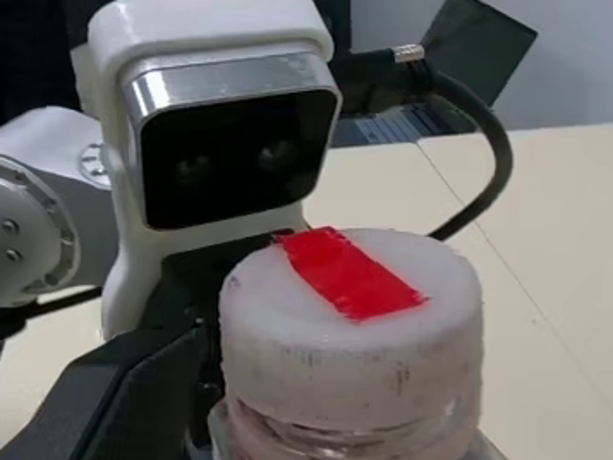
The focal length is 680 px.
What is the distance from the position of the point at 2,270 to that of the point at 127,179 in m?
0.126

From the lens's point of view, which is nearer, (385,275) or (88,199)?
(385,275)

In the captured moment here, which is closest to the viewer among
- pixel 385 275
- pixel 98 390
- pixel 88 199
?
pixel 98 390

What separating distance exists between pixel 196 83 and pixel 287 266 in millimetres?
41

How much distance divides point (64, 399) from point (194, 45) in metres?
0.075

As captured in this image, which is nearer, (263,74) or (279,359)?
(279,359)

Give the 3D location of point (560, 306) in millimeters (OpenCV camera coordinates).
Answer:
(188, 57, 480)

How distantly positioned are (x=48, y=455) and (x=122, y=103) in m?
0.077

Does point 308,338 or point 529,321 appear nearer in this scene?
point 308,338

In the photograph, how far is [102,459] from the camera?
0.067 m

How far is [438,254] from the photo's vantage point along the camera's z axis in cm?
10.2

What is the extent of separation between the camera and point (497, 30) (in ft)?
2.943

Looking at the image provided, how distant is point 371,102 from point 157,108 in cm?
5.4

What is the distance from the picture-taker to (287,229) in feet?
0.547

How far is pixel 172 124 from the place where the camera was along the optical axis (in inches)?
4.83

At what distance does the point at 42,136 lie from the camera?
0.238 metres

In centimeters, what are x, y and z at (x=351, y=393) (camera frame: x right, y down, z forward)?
(0.6, 2.1, 8.6)

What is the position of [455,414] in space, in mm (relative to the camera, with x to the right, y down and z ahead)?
(21, 26, 92)

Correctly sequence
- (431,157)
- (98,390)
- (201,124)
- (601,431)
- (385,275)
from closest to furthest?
(98,390) < (385,275) < (201,124) < (601,431) < (431,157)

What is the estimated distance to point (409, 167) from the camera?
666 millimetres

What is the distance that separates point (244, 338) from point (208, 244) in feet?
0.232

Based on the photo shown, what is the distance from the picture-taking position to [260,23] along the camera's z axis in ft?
0.441

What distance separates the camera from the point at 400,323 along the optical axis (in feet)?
0.283
